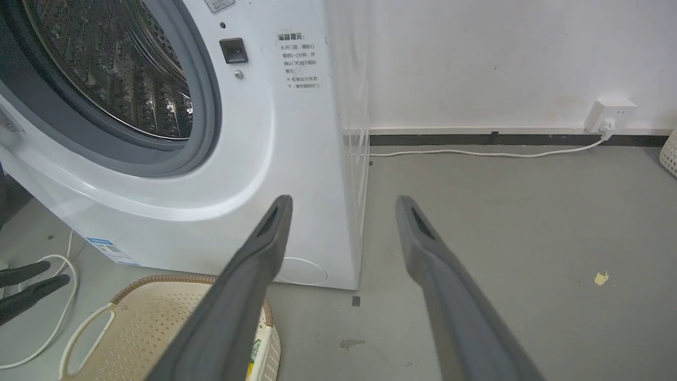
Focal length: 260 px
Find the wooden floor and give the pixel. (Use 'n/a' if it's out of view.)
n/a
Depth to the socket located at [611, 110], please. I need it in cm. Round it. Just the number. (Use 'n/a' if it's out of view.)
68
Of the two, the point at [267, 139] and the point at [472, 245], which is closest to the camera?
point at [267, 139]
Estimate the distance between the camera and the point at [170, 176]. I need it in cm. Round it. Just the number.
39
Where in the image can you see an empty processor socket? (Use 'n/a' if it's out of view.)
n/a
